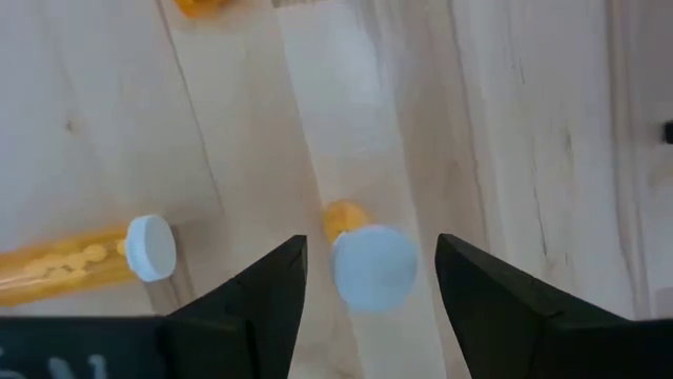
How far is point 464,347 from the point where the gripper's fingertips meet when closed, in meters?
0.037

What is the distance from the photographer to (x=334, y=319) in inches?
6.64

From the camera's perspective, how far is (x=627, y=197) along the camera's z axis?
0.180 metres

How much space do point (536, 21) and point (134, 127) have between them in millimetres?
187

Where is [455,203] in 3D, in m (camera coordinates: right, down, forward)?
(0.056, 0.006, 0.167)

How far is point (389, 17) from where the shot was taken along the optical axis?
149mm

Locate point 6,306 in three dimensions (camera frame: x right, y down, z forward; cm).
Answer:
(-14.5, 5.0, 14.6)

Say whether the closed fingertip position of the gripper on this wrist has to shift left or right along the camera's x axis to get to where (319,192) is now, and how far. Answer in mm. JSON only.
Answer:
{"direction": "left", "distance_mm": 21}

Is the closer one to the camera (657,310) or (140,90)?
(140,90)

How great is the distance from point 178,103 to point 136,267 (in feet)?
0.224

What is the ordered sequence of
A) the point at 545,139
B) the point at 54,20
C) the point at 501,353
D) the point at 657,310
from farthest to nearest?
the point at 657,310 > the point at 545,139 > the point at 54,20 > the point at 501,353

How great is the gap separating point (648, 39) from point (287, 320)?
0.700 feet

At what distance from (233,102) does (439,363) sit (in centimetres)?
16.7

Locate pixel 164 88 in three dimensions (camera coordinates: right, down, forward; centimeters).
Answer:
(-7.4, -4.3, 14.1)

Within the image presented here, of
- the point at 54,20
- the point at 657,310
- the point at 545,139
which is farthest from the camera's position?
the point at 657,310

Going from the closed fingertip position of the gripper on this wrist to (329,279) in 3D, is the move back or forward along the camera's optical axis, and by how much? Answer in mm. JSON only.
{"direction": "forward", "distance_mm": 56}

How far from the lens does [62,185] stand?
0.142 m

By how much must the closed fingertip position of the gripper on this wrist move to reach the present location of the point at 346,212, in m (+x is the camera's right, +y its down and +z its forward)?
(-0.008, -0.009, 0.048)

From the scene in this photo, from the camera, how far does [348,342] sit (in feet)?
0.564

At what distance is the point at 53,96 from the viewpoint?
0.136m

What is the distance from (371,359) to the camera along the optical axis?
0.175 meters

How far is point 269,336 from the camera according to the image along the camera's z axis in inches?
2.77

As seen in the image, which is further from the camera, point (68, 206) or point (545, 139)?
point (545, 139)

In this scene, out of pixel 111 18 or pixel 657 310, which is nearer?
pixel 111 18

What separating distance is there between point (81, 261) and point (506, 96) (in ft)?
0.647

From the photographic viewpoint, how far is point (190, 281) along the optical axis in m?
0.156

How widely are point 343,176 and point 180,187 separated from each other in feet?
0.237
